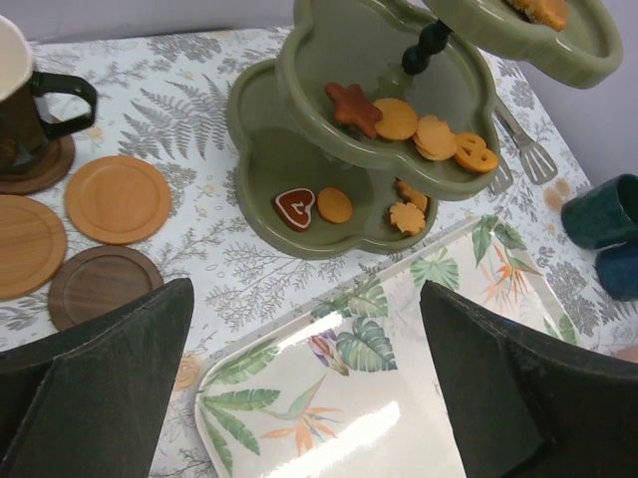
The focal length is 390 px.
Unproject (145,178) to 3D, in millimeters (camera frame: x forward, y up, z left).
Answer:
(374, 61, 160)

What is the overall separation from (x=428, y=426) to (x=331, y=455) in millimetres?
108

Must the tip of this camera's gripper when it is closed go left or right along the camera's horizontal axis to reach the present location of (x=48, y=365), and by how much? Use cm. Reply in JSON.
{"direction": "left", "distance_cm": 4.5}

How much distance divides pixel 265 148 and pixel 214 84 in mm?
99

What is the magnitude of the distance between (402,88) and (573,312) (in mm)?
409

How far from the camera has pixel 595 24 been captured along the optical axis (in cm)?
27.3

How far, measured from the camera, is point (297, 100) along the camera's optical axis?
0.925 feet

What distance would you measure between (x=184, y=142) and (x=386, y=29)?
23.2cm

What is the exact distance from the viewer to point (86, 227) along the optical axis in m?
0.342

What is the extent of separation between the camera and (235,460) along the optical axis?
1.067 ft

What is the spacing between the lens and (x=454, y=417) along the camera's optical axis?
4.61 inches

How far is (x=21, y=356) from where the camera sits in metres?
0.075

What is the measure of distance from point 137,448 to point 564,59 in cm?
27.8

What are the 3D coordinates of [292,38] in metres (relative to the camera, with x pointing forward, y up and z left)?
(0.302, 0.159, 0.014)

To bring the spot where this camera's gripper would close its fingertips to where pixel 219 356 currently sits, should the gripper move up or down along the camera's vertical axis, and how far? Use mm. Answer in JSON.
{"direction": "down", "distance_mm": 85}

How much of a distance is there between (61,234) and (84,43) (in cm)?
21.6

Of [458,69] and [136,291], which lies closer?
[136,291]

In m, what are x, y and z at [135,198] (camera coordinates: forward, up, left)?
(0.365, 0.041, 0.165)

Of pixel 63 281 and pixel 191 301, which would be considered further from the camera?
pixel 63 281

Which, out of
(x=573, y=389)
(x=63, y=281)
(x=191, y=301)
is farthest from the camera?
(x=63, y=281)

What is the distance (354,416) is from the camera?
0.370m

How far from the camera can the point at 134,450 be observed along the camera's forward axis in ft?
0.333

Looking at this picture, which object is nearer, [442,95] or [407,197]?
[442,95]

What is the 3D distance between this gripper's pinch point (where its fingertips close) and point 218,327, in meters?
0.235

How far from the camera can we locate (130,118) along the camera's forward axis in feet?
1.299

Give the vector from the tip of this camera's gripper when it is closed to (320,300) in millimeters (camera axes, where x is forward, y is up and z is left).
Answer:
(255, -42, -11)

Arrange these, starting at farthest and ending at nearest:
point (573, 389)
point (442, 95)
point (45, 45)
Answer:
point (45, 45) > point (442, 95) > point (573, 389)
